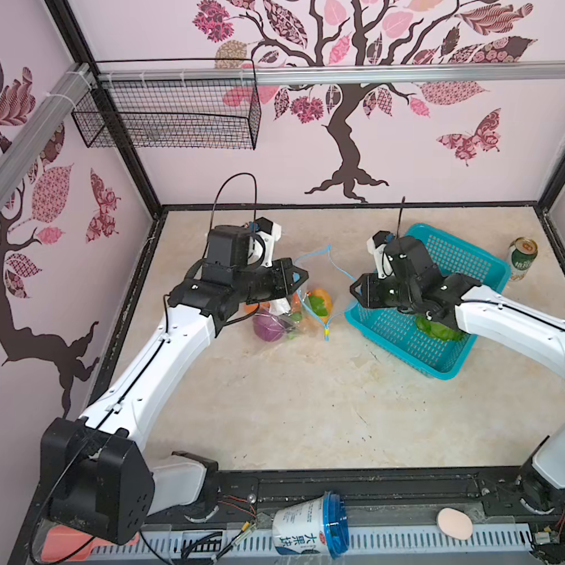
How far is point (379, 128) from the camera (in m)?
1.089
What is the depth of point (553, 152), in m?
1.157
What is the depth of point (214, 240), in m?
0.611
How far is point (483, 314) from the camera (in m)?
0.574
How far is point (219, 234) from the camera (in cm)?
61.0
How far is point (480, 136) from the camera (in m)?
1.121
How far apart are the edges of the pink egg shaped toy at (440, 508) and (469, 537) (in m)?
0.063
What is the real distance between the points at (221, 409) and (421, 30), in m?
0.920
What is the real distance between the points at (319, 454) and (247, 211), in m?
0.727
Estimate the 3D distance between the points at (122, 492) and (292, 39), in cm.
86.1
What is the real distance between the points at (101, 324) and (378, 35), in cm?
93.5
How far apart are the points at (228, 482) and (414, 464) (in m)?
0.360
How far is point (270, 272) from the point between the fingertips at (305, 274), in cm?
11.2
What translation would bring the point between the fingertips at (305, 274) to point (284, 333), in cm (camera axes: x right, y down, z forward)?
-5.8, 14.7, 14.0
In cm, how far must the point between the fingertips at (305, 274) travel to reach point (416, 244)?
24.3
